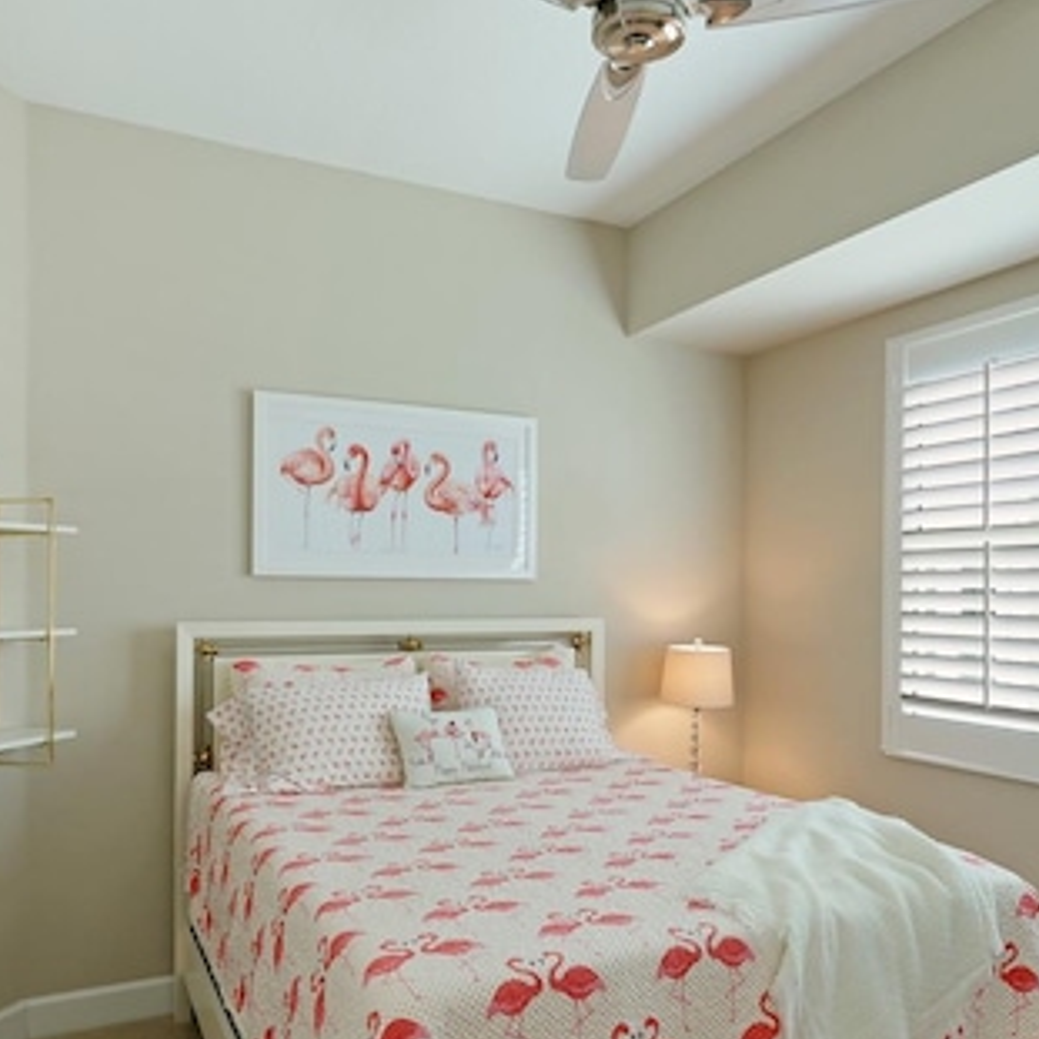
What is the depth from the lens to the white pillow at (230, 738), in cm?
302.7
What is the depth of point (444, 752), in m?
2.990
